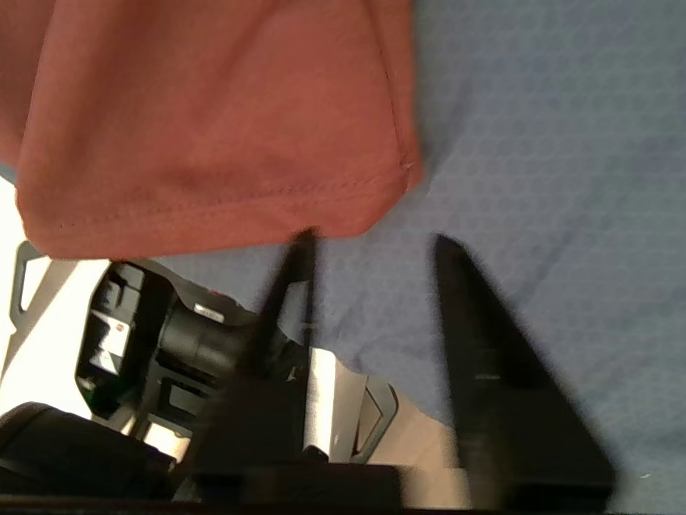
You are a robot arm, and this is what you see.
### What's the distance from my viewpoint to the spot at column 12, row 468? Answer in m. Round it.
0.33 m

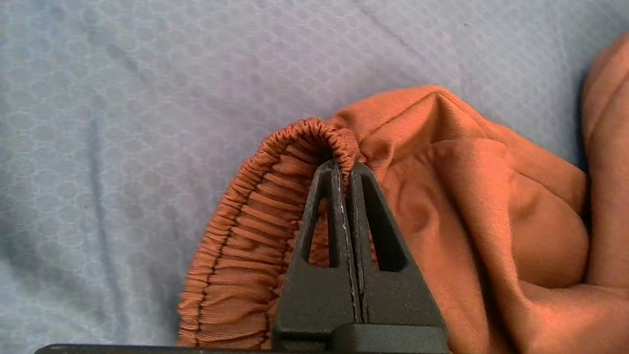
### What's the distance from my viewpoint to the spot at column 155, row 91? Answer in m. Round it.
0.13 m

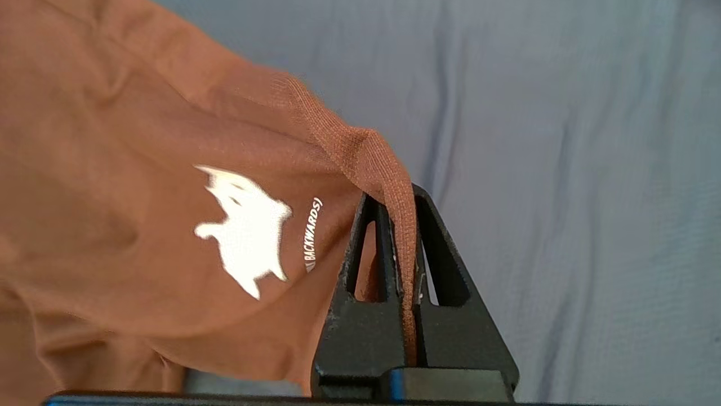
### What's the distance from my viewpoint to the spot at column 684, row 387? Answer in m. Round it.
0.31 m

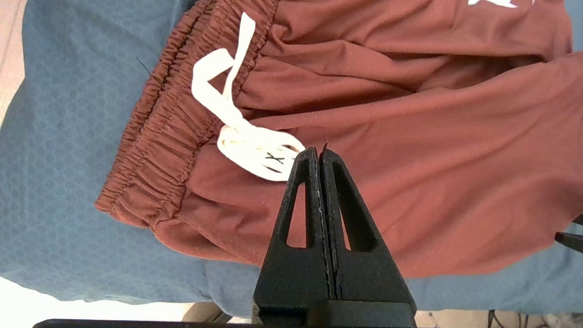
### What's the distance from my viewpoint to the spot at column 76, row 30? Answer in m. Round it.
0.20 m

